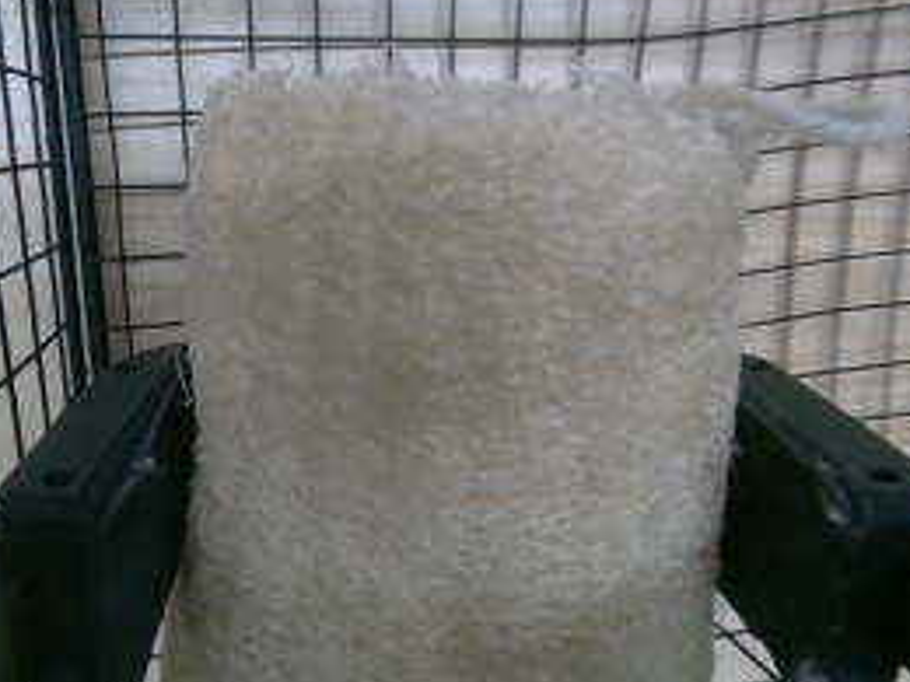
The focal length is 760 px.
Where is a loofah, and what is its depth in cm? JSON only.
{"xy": [467, 239], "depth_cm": 6.8}
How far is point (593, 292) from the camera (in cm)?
7.0
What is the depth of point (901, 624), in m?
0.069
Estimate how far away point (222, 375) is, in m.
0.077
